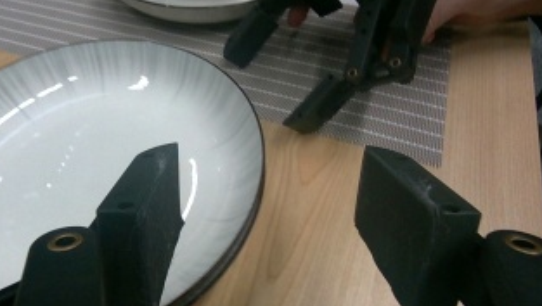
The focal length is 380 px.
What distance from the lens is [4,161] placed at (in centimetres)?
19.8

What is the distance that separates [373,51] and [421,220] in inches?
6.07

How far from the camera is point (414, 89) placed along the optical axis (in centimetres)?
27.0

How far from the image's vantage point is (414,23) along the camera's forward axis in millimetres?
203

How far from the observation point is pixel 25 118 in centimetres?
21.3

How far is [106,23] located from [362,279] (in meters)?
0.277

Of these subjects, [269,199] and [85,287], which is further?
[269,199]

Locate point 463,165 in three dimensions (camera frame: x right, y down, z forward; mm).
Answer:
(112, 7, 232)

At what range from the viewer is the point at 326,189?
0.711ft

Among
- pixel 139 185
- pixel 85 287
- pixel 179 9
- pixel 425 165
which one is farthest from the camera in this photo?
pixel 179 9

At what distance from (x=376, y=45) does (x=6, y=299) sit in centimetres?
20.5

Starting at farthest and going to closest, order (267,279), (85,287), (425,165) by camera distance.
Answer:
1. (425,165)
2. (267,279)
3. (85,287)

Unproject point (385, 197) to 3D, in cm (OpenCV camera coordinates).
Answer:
(2.7, 1.1, 9.3)

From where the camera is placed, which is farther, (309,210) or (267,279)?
(309,210)

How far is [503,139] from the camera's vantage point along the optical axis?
0.246 meters

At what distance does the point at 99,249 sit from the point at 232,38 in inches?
8.44

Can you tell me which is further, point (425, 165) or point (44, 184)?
point (425, 165)

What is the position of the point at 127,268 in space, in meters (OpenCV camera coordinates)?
(-0.029, 0.023, 0.072)

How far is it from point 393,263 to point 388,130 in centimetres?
16.8

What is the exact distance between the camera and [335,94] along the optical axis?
21.6cm

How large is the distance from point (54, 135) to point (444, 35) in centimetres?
29.2

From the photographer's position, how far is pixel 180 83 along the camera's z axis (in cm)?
22.8

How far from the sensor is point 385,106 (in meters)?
0.258
